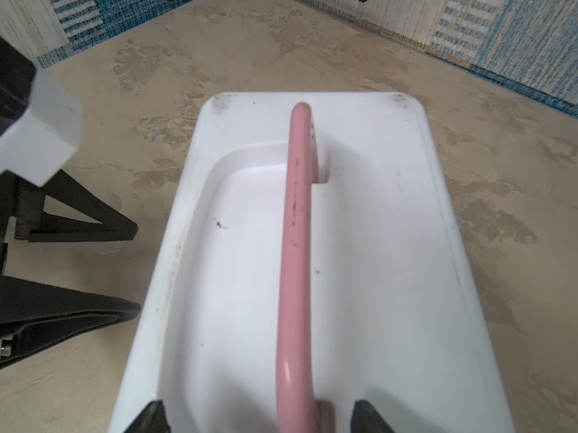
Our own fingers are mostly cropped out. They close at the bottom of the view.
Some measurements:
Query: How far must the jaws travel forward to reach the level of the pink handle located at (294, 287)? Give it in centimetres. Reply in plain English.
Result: Looking down the gripper's axis, the fingertips are behind the pink handle located at (294, 287) by 1 centimetre.
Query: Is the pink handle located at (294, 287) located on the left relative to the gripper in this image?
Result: No.
